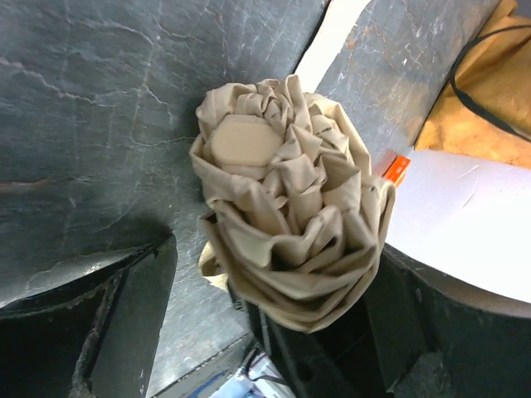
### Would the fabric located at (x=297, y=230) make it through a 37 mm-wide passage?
no

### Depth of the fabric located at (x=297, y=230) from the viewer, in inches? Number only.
3.9

